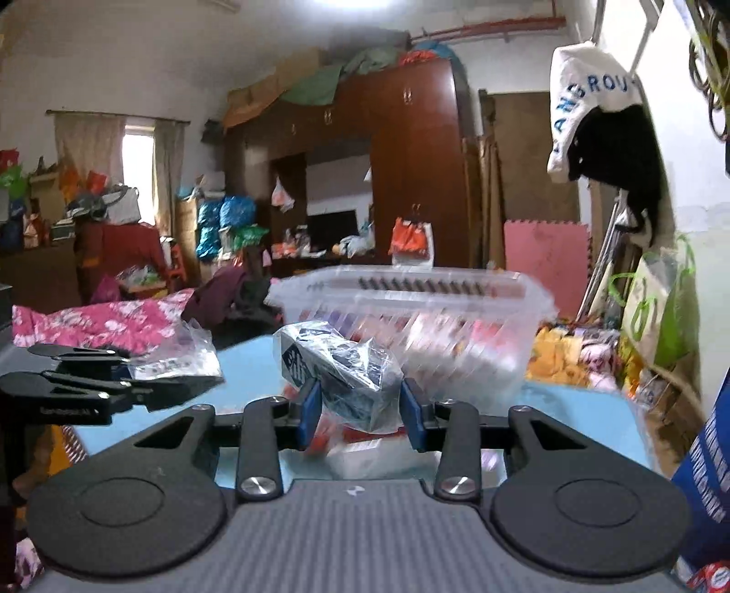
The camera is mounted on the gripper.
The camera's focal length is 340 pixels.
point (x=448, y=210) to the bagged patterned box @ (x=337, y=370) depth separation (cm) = 226.3
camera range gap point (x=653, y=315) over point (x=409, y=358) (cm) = 35.3
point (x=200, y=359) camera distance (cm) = 23.4
